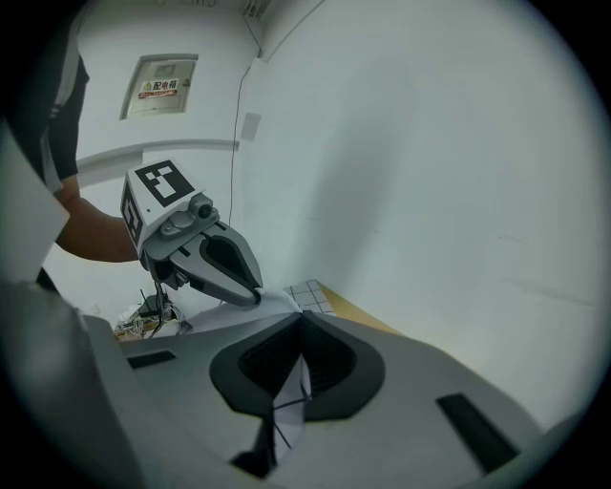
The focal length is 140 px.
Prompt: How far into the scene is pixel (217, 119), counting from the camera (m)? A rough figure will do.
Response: 0.69m

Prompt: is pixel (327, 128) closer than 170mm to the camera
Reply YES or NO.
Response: NO

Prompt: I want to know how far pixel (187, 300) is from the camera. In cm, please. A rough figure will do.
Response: 93cm

